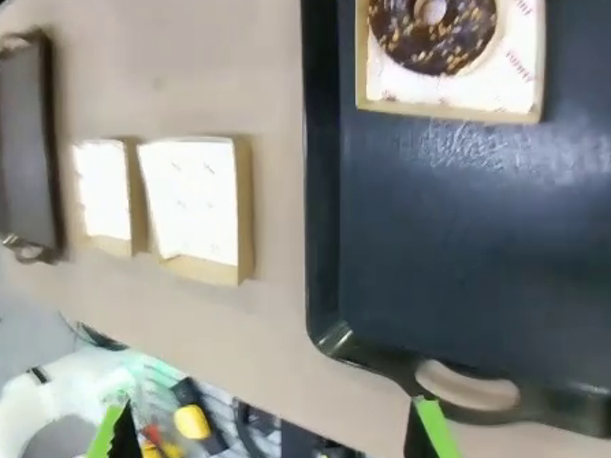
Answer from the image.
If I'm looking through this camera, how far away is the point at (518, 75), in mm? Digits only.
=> 288
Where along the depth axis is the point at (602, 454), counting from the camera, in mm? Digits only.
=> 308
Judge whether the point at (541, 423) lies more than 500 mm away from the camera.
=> No
